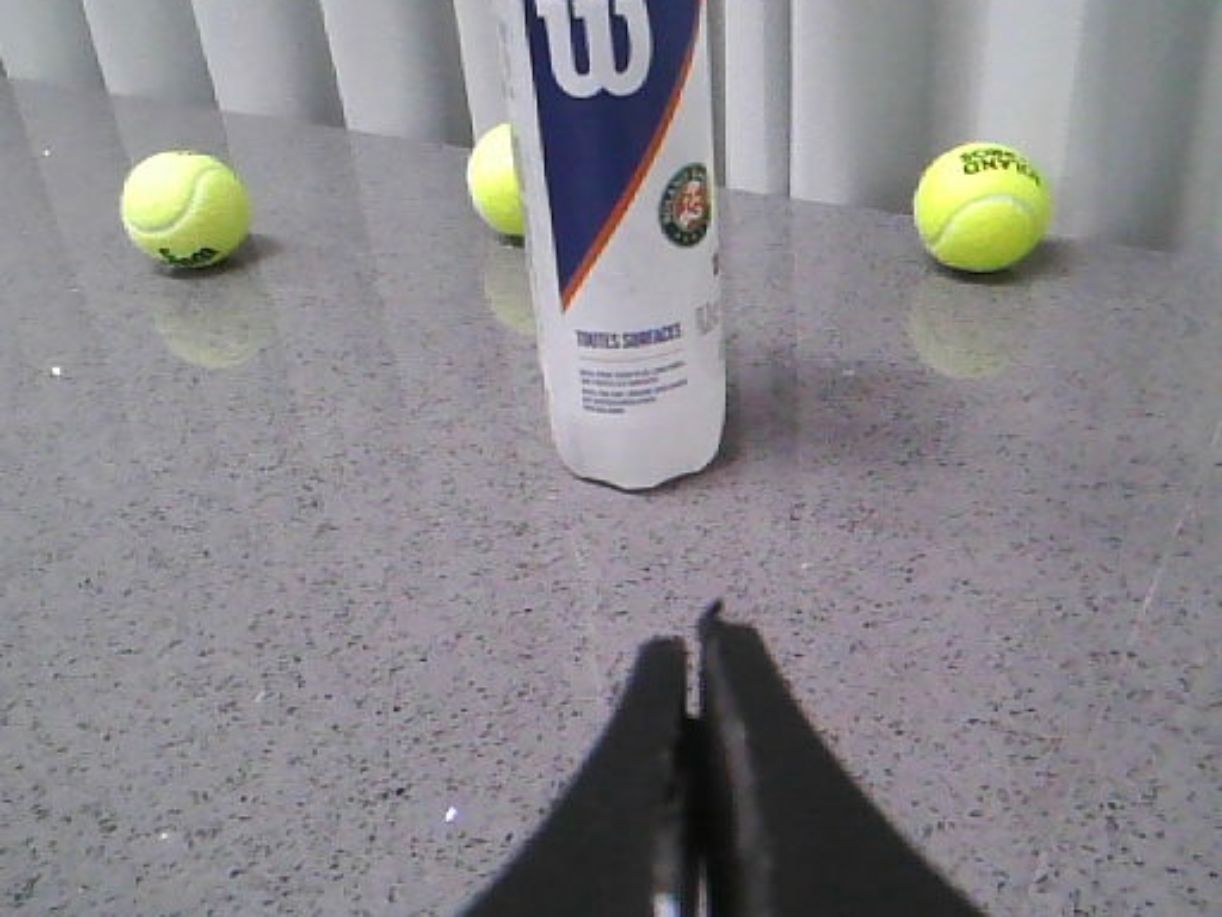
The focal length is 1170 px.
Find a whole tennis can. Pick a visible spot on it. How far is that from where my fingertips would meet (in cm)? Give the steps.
Where the fingertips would meet: pixel (709, 720), depth ≈ 11.7 cm
Whole tennis can: pixel (612, 187), depth ≈ 39.4 cm
Forward = object depth - fingertip depth = 39.4 - 11.7 = 27.7 cm
Right of the fingertips ≈ -2.6 cm
Down from the fingertips ≈ -10.2 cm
Straight-line distance = √(forward² + right² + down²) = √(27.7² + (-2.6)² + (-10.2)²) = 29.6 cm
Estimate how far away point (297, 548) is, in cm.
44.7
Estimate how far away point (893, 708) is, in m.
0.358
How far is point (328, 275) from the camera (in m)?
0.677
